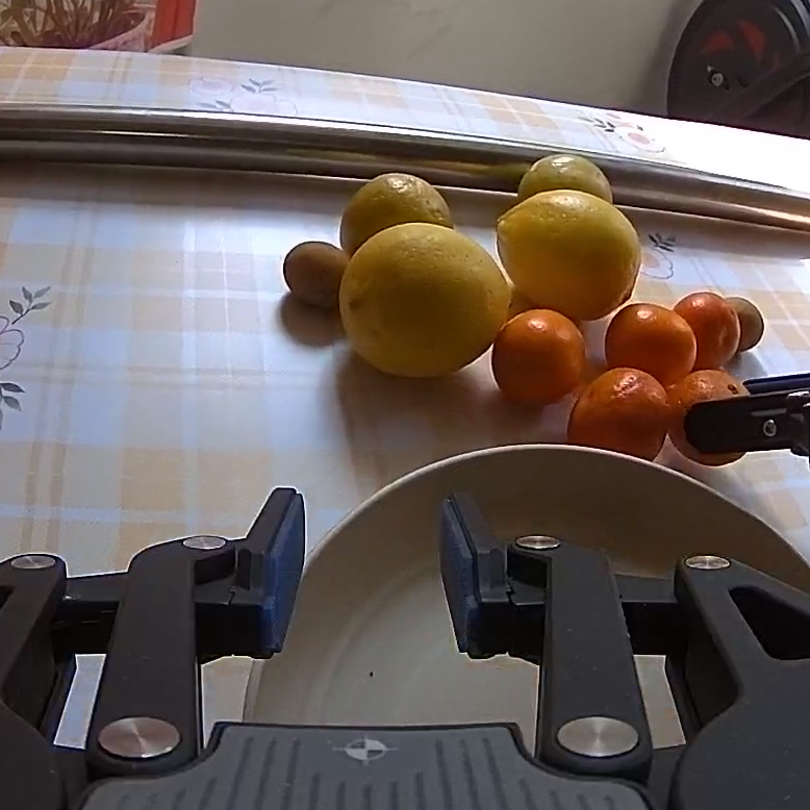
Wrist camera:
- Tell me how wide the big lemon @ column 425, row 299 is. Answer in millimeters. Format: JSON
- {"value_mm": 57}
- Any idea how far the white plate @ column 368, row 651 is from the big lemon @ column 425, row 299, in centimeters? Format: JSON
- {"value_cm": 11.8}
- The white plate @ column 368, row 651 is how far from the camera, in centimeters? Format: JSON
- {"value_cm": 20.1}
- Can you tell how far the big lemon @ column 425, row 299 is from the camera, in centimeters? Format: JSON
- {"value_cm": 26.3}
